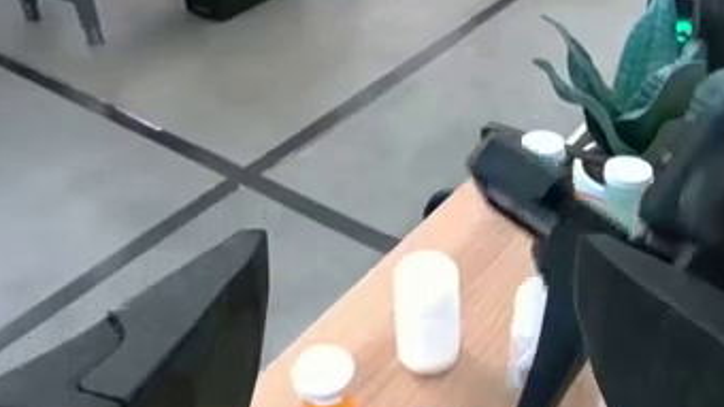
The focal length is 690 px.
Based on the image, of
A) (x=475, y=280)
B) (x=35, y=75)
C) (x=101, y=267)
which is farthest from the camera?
(x=35, y=75)

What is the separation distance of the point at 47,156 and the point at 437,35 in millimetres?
1695

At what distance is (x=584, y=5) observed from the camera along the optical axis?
127.25 inches

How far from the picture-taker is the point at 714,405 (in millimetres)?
74

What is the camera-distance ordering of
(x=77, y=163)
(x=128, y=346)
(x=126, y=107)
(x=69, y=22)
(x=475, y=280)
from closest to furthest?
1. (x=128, y=346)
2. (x=475, y=280)
3. (x=77, y=163)
4. (x=126, y=107)
5. (x=69, y=22)

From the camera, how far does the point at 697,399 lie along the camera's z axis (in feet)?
0.25

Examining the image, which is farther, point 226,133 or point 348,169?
point 226,133

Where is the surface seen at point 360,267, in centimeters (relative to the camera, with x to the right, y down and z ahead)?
(-0.3, 17.2, 192.1)

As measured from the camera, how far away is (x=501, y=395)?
0.36 meters

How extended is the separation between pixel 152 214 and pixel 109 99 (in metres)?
0.89

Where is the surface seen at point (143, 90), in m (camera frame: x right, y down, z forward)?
(-0.914, -0.475, 2.872)

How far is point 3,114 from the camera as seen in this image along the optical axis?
2799 millimetres

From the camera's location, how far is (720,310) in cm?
8.0

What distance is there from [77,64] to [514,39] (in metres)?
1.98

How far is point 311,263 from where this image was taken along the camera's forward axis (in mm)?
1958

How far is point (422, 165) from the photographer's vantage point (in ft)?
7.51

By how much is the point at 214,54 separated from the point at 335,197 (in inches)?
50.43

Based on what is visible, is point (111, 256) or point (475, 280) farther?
point (111, 256)

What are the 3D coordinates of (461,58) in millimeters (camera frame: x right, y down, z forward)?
(419, -616, 2886)

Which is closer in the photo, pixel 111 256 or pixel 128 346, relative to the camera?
pixel 128 346

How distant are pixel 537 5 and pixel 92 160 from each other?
214.6cm

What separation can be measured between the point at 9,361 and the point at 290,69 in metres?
1.64

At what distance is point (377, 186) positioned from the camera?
2.21 m
